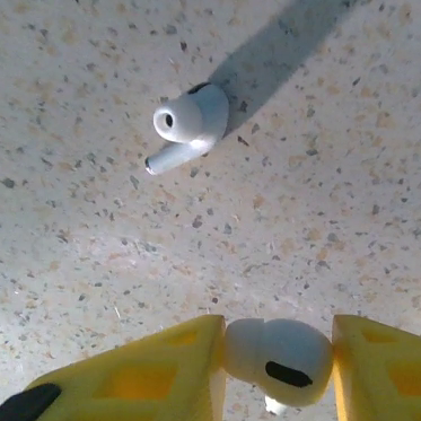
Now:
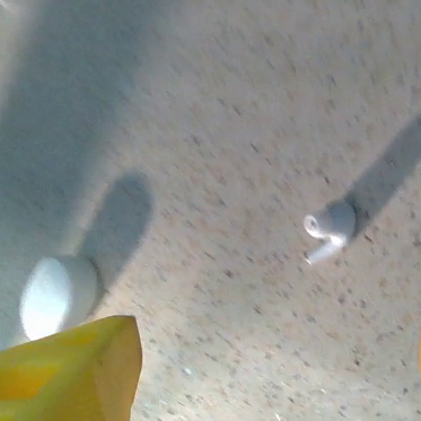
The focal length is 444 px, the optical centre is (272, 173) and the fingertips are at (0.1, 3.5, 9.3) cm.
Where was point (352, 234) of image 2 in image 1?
[222, 135]
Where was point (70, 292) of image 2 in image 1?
out of view
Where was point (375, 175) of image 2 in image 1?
[263, 48]
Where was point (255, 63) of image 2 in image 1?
out of view
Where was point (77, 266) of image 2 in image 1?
out of view
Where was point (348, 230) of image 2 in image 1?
[219, 131]
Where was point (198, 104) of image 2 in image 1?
out of view
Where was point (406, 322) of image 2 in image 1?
[285, 250]
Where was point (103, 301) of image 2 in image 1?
out of view
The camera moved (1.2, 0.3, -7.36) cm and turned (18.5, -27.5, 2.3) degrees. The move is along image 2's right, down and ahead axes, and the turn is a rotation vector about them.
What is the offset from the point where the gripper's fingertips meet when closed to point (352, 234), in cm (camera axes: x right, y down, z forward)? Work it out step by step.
Match in image 1: (222, 135)
Lens distortion: small
With the camera's turn undone = (222, 135) rotated by (-18.5, 27.5, -2.3) degrees = (448, 283)
Disparity in x = 448 − 352 = 96 px
Pixels from centre = 448 − 272 = 176 px
Depth = (focal length × move right − pixels from centre × move ahead) / disparity = (444 × 1.2 − 176 × (-7.36)) / 96 = (532.8 − (-1295.36)) / 96 = 1828.16 / 96 = 19.0 cm
Right of the camera = (x − centre x) × depth / focal length = (352 − 272) × 19.0 / 444 = 3.4 cm
Down from the camera = (y − centre y) × depth / focal length = (234 − 173) × 19.0 / 444 = 2.6 cm
Offset = (right, down, depth) − fingertips = (3.4, 2.6, 19.0) − (0.1, 3.5, 9.3) = (3.3, -0.9, 9.7) cm
Is that point where the fingertips would close? no
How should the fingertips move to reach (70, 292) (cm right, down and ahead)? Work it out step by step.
Match in image 1: out of view, so can't triangulate
Depth by eye ≈ 26.1 cm
Right of the camera ≈ -12.0 cm
Down from the camera ≈ 7.1 cm
Offset = (right, down, depth) − fingertips = (-12.0, 7.1, 26.1) − (0.1, 3.5, 9.3) = (-12.1, 3.6, 16.8) cm
Is that point where the fingertips would close? no
